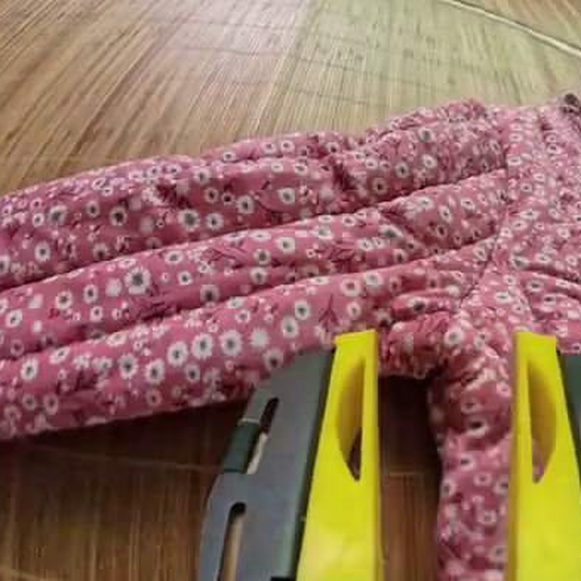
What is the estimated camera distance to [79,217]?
0.874 ft

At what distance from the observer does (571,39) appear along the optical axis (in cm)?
63.4

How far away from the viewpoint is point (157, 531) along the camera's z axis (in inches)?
8.45

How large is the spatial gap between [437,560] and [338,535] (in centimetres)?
19.5

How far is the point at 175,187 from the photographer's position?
0.922ft

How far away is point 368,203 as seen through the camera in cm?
30.3

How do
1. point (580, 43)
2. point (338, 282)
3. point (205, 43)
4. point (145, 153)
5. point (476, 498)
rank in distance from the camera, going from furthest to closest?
point (580, 43)
point (205, 43)
point (145, 153)
point (338, 282)
point (476, 498)

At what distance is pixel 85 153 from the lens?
361 millimetres

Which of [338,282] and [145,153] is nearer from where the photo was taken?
[338,282]

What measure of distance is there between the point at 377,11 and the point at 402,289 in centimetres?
51.1

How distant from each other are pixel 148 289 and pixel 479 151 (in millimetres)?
288

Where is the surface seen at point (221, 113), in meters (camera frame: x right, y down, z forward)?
(-0.073, -0.166, 0.394)

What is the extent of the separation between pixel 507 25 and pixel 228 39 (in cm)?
48.5

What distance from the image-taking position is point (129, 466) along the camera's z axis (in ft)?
0.77

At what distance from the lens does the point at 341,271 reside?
10.43 inches

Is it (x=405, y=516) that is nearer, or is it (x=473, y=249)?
(x=405, y=516)

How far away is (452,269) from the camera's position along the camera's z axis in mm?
271

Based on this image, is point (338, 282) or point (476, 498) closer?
point (476, 498)

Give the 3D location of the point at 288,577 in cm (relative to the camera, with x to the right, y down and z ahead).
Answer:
(-0.4, 4.7, 6.1)

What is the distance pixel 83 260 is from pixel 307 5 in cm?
48.3

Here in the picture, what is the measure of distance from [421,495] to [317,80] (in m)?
0.41

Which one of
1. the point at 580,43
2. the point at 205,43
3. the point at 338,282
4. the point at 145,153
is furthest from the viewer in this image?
the point at 580,43

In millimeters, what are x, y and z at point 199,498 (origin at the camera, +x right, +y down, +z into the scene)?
(-59, 114, 225)
